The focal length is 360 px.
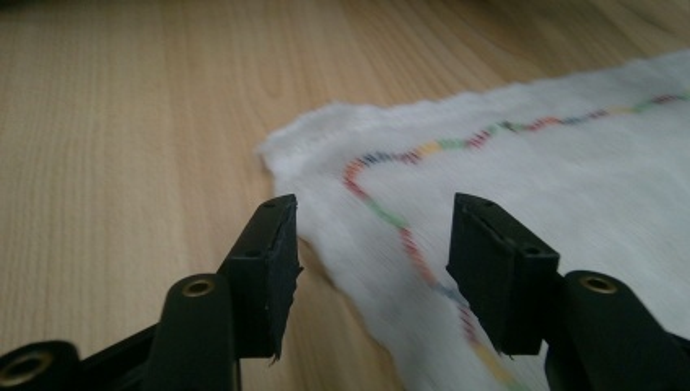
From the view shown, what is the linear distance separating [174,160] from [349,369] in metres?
0.10

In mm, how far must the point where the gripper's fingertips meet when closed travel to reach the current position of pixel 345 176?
30

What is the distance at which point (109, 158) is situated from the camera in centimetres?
13.3

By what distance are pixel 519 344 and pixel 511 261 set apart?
0.02 meters

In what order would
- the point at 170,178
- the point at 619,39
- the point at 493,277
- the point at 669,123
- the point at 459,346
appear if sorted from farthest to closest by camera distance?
the point at 619,39
the point at 669,123
the point at 170,178
the point at 459,346
the point at 493,277

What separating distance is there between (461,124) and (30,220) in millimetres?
167

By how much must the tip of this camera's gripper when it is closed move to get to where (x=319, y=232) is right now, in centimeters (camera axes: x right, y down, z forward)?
(-1.8, 0.7, 1.3)

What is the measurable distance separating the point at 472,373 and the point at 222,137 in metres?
0.12

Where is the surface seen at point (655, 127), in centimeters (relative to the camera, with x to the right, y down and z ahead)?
(14.5, -3.1, 16.4)

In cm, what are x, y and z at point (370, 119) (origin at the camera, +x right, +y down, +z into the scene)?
(1.1, -3.2, 15.3)

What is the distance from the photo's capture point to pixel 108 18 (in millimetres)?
171

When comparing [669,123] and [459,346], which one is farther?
[669,123]

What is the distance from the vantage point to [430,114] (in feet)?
0.52

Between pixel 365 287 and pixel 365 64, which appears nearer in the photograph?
pixel 365 287

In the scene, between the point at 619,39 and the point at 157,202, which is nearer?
the point at 157,202

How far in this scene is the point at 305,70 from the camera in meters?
0.16

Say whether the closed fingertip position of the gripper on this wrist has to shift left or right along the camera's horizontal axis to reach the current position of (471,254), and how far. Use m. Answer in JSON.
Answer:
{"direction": "right", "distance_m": 0.021}

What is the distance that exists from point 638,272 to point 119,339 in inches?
6.94

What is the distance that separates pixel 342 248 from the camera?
4.86 inches

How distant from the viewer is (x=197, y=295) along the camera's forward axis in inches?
2.44

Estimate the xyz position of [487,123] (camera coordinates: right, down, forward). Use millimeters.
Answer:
(64, -32, 158)

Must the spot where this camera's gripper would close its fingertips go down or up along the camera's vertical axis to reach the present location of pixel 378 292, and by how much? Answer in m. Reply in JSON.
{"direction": "down", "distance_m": 0.026}

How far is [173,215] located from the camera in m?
0.12

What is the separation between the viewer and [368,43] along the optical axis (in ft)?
0.58

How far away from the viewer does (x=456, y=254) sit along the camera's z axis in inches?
3.53

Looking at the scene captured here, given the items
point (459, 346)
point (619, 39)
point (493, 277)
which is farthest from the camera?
point (619, 39)

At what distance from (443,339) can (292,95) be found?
11.4 cm
